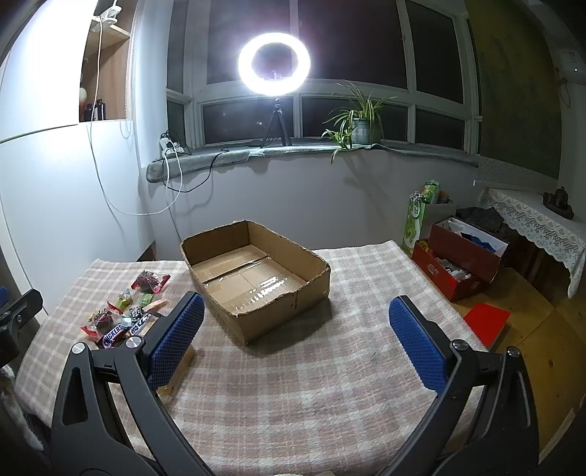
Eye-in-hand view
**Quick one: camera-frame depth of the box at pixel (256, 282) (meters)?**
It's roughly 0.396 m from the lens.

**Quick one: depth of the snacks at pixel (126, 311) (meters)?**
It's roughly 0.308 m from the lens.

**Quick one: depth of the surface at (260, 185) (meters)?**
It's roughly 0.807 m from the lens.

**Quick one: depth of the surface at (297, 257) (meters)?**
It's roughly 0.396 m from the lens.

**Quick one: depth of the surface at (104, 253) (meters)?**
It's roughly 0.514 m from the lens.

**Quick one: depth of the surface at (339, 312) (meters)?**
It's roughly 0.325 m from the lens.

